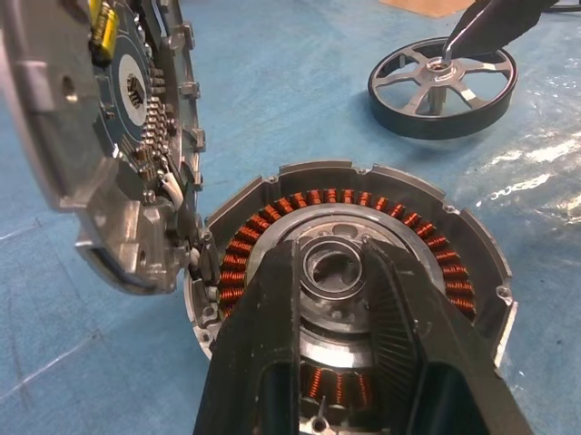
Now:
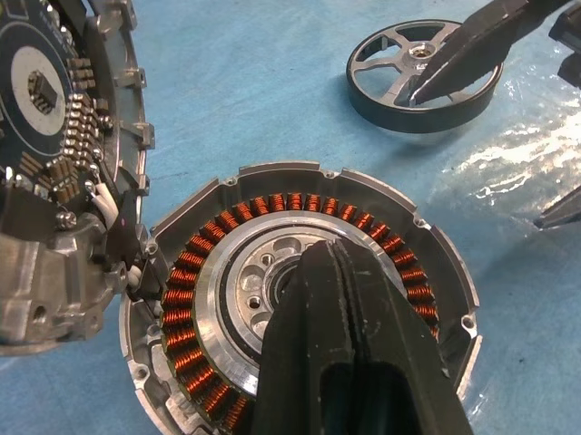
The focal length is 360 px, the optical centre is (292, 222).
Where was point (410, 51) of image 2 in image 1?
[428, 65]
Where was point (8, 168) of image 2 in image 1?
[116, 144]
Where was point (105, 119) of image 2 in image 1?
[171, 121]
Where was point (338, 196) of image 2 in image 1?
[370, 190]
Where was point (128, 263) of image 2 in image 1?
[190, 243]
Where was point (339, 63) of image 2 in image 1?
[360, 82]
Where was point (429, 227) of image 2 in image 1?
[459, 212]
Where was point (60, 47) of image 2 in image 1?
[144, 58]
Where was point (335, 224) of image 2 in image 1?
[370, 213]
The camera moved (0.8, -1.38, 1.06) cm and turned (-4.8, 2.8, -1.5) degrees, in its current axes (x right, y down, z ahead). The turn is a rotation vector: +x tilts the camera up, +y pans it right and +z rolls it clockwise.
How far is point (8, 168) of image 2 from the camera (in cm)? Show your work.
Match in image 1: (116, 144)
Lens distortion: too large to triangulate
Depth ≈ 5.9 cm
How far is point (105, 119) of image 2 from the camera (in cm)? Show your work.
Match in image 1: (171, 121)
Lens distortion: small
Without the rotation = (171, 121) rotated by (4.8, -2.8, 1.5) degrees = (151, 82)
Disparity in x = 151 − 105 = 46 px
Pixels from centre = 151 − 292 = -141 px
Depth = (focal length × move right − pixels from centre × move ahead) / disparity = (360 × 0.8 − (-141) × 1.06) / 46 = (288 − (-149.46)) / 46 = 437.46 / 46 = 9.5 cm
